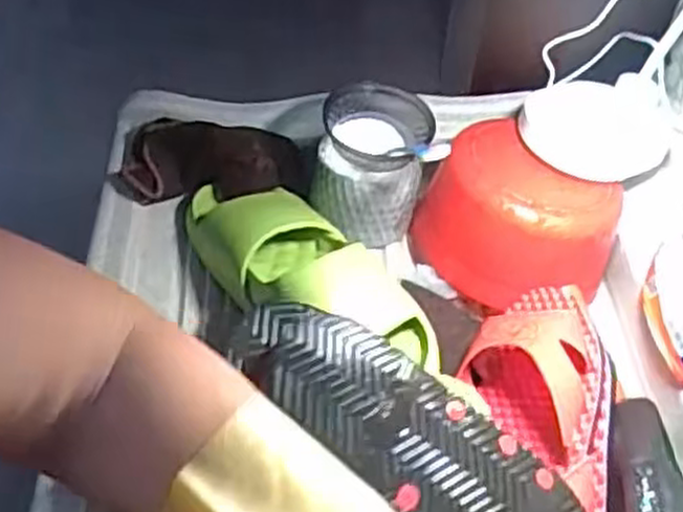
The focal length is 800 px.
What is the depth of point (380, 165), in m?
0.697
